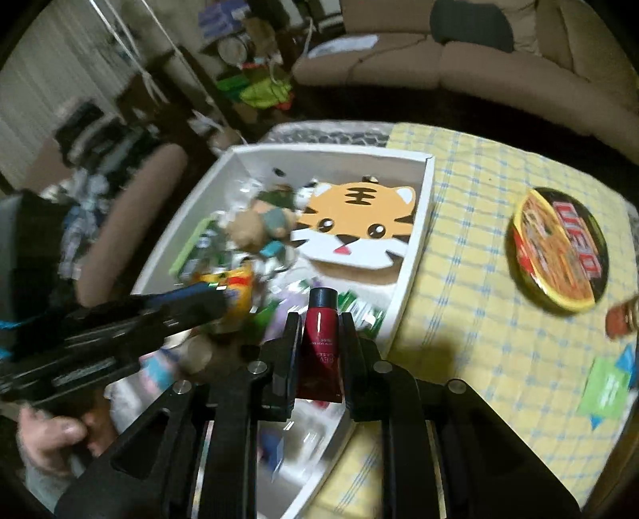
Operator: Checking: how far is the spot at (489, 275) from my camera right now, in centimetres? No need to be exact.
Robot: 22 centimetres
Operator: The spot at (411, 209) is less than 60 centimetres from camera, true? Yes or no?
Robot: yes
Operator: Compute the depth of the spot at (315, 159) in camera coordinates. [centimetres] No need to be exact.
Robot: 31 centimetres
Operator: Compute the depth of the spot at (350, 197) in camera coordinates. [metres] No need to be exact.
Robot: 0.28 metres
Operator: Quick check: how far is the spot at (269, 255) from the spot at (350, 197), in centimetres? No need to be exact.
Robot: 12 centimetres
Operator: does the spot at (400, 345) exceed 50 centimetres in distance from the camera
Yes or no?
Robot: no
